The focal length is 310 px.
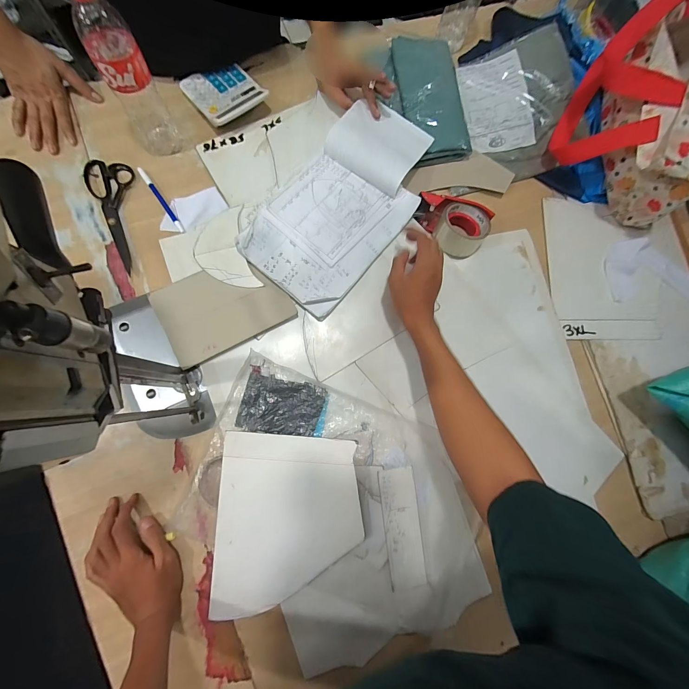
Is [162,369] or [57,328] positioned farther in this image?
[162,369]

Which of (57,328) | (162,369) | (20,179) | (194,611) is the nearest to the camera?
(57,328)

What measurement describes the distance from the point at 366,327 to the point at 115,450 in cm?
46.1

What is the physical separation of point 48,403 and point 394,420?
1.458 ft

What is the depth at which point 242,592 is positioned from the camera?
481 millimetres

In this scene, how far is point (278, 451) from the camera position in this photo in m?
0.492

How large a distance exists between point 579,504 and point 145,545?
0.577 meters

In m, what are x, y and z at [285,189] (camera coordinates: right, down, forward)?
(-0.108, -0.285, 0.564)

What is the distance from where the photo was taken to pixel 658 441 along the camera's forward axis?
23.27 inches

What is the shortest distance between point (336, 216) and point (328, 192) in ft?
0.166

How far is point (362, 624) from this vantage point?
0.496m

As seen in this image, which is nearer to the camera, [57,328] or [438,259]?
[57,328]

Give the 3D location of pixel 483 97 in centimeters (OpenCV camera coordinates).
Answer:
(29.6, -52.5, 65.5)

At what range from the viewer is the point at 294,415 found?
1.647ft

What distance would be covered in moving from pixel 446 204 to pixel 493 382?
0.351 m

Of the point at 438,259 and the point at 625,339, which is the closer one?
the point at 438,259

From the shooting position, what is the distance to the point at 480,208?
57.9cm

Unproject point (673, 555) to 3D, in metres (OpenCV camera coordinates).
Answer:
(0.541, 0.347, 0.506)

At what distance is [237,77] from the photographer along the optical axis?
59.1 centimetres

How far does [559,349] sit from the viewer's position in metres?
0.608

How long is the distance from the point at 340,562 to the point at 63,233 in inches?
28.55

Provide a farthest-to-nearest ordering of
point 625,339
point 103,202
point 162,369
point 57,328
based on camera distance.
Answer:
1. point 625,339
2. point 103,202
3. point 162,369
4. point 57,328

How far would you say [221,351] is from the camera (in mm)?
514
